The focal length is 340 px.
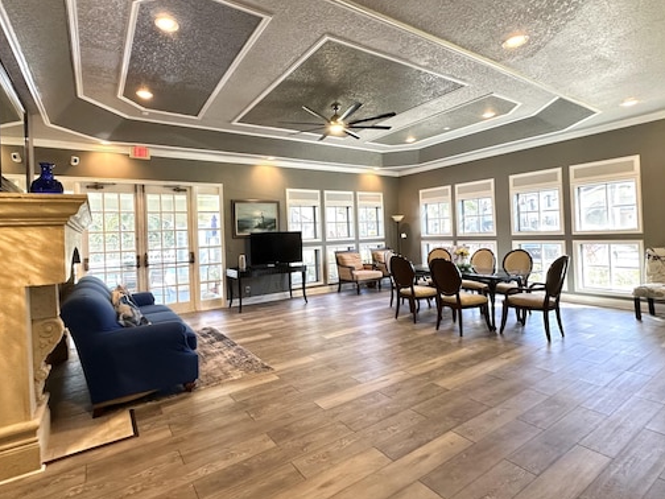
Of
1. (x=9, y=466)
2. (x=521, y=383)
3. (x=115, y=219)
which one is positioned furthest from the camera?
(x=115, y=219)

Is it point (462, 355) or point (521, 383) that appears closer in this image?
point (521, 383)

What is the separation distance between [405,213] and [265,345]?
5991mm

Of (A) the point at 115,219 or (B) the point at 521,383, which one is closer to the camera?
(B) the point at 521,383

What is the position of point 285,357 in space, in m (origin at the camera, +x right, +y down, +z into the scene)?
(-0.53, 1.16, 3.76)

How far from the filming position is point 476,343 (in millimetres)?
4176

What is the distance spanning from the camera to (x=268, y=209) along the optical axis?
6997 mm

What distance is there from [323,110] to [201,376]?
3.73 m

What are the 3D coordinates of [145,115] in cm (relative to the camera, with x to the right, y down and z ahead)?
(-267, -191, 456)

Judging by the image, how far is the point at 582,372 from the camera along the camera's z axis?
3386 millimetres

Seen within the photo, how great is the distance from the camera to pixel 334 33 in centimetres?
283

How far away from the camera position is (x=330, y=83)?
155 inches

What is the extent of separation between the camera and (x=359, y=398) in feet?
9.38

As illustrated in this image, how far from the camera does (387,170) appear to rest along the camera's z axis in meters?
8.89

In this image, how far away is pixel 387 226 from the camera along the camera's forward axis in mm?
8998

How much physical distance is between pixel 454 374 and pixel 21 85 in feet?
16.4

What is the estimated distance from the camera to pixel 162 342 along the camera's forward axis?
109 inches

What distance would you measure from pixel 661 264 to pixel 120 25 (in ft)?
23.7

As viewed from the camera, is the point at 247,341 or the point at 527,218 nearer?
the point at 247,341

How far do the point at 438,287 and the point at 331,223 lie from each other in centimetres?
376

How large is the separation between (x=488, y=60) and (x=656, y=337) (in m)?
3.73

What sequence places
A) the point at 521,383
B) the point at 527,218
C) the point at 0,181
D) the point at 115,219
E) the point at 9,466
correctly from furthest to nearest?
the point at 527,218
the point at 115,219
the point at 521,383
the point at 0,181
the point at 9,466

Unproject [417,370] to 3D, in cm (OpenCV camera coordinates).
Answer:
(79, 114, 342)
